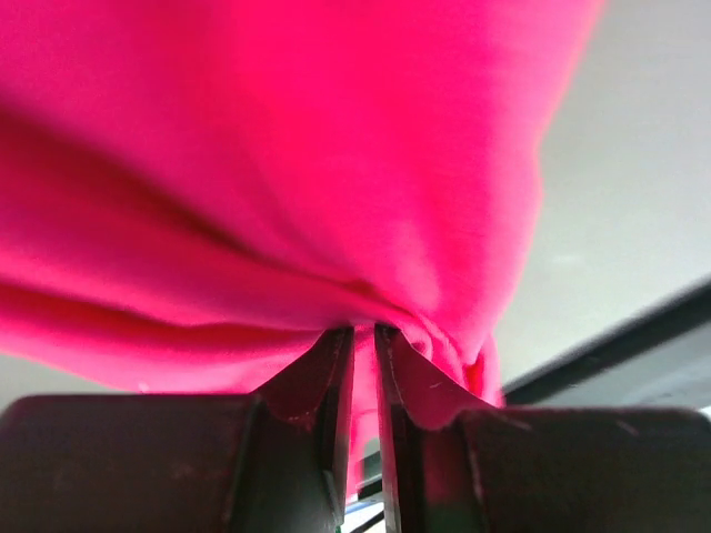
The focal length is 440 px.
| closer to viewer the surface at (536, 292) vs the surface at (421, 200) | The surface at (421, 200). |
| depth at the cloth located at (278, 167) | 10.2 cm. |
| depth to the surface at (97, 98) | 8.6 cm. |
